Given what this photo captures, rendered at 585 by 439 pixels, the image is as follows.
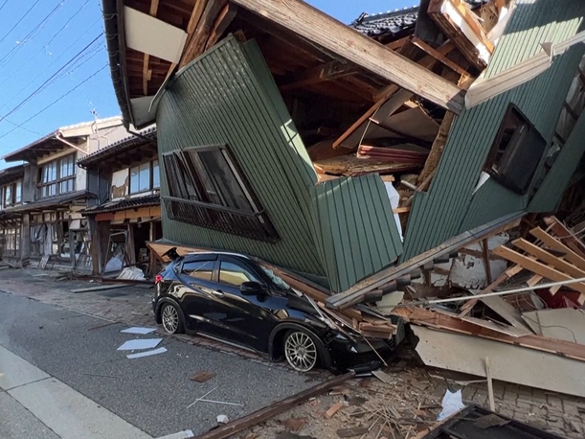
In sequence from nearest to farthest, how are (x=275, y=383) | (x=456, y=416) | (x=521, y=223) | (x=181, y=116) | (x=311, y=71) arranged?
(x=456, y=416) → (x=275, y=383) → (x=311, y=71) → (x=181, y=116) → (x=521, y=223)

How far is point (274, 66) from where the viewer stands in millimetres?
5817

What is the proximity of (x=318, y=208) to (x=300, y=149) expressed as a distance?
86 cm

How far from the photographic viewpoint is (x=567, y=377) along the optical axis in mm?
4368

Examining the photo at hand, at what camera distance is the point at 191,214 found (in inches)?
299

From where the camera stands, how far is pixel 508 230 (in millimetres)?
7582

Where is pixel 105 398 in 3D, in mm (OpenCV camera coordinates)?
(-2257, 2158, 4325)

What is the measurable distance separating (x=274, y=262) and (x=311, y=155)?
2.10 meters

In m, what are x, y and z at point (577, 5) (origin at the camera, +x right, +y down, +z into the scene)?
(5.30, -3.98, 6.76)

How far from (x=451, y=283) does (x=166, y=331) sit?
5.52 m

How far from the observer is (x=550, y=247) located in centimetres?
636

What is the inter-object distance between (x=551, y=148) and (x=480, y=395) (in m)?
5.78

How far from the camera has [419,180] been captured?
5.68 meters

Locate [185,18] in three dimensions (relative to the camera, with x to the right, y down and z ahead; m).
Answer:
(-1.51, -2.83, 5.06)

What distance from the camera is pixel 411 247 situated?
5471 millimetres

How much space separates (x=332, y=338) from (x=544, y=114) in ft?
19.6

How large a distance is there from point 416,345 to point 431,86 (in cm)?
356

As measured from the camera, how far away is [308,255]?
215 inches

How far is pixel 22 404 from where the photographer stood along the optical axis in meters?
4.08

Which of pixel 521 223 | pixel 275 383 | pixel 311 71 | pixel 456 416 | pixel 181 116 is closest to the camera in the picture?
pixel 456 416

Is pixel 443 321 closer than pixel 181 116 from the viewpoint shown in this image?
Yes

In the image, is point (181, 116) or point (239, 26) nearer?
point (239, 26)

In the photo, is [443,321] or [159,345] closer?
[443,321]
